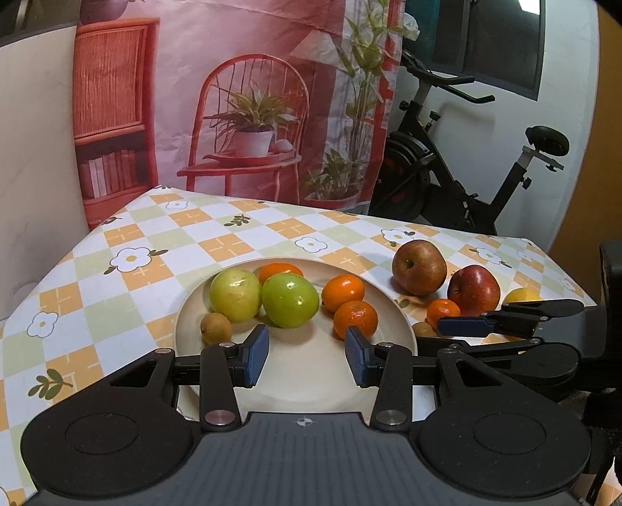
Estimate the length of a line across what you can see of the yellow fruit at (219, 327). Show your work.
Real size: about 2.5 cm
Opposite edges: (200, 330), (232, 326)
Size in pixels = sqrt((232 - 200)^2 + (330 - 326)^2) = 32 px
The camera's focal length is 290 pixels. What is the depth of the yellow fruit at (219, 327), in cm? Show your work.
Distance from the camera = focal length * real size / size in pixels = 290 * 2.5 / 32 = 22.7 cm
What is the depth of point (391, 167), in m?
1.361
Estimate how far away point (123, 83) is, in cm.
48.6
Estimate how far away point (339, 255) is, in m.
0.378
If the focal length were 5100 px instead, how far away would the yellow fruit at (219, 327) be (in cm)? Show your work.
Distance from the camera = focal length * real size / size in pixels = 5100 * 2.5 / 32 = 398.4 cm
